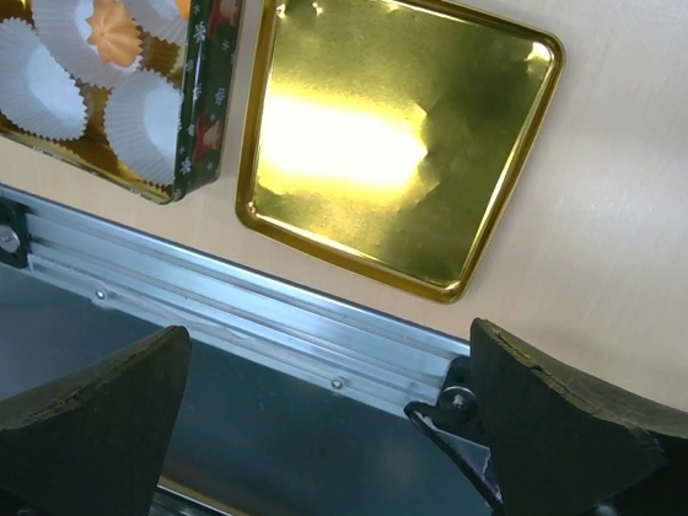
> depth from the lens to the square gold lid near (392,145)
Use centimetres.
Estimated at 31.1cm.
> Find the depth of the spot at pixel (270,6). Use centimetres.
I'd say 29.8cm.
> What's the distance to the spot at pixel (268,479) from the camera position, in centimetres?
49.0cm or so.
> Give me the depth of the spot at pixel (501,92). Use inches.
The camera is 10.9in from the spot at pixel (501,92).
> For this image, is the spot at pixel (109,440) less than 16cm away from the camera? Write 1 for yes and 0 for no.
1
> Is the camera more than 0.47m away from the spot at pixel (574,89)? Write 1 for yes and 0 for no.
0
